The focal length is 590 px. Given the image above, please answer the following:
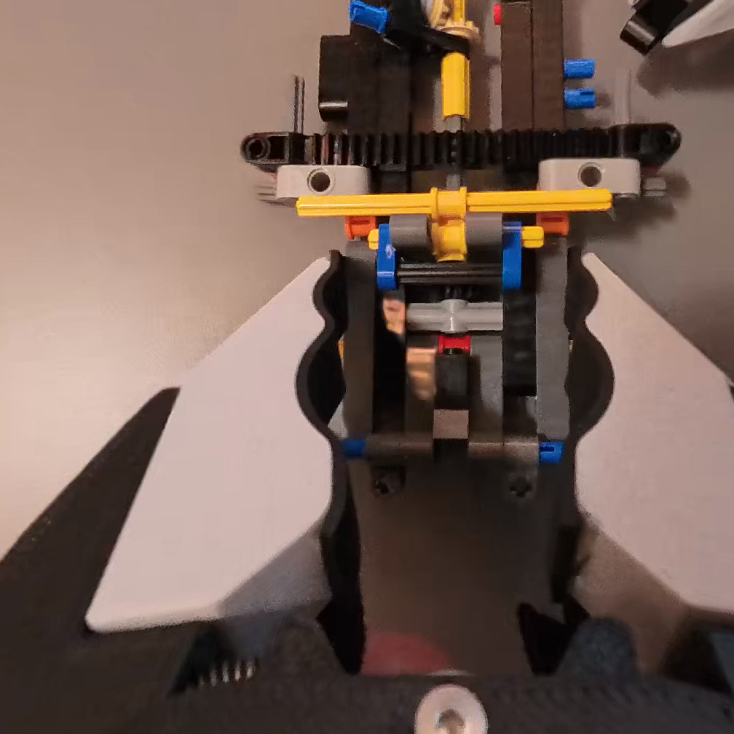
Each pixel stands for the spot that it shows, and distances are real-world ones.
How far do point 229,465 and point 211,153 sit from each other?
10.9cm

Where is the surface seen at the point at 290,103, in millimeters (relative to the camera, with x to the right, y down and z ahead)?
(-20, -74, 162)

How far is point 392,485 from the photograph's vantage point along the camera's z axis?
0.149 m

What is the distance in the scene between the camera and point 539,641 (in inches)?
6.06

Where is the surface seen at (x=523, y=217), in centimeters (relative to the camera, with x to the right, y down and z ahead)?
(3.9, -3.7, 13.7)

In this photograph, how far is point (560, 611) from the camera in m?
0.153

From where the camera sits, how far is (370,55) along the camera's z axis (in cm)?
14.7

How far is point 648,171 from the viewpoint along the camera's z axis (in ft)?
0.495

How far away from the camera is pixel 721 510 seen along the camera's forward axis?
6.8 centimetres

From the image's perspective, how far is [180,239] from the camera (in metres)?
0.162

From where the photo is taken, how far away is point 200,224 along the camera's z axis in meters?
0.162

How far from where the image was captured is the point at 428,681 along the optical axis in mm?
55

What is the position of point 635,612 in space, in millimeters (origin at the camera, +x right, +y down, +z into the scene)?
(30, 27, 64)
